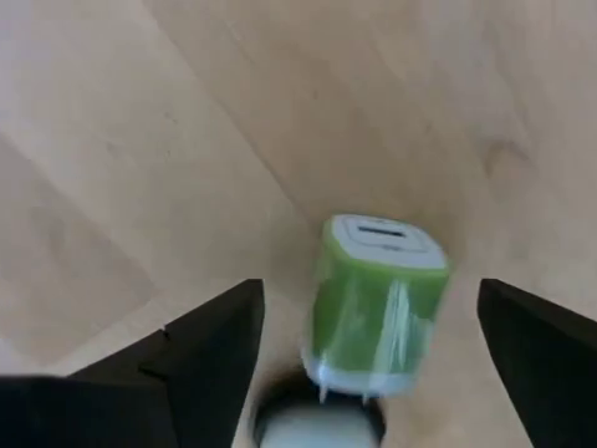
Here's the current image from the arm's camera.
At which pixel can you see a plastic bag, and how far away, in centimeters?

plastic bag not visible

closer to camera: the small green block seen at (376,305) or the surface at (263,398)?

small green block seen at (376,305)

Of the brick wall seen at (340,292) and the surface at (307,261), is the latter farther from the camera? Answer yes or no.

brick wall not visible

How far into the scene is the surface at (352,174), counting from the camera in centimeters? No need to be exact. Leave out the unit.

11

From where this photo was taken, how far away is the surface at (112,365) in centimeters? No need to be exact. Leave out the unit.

6

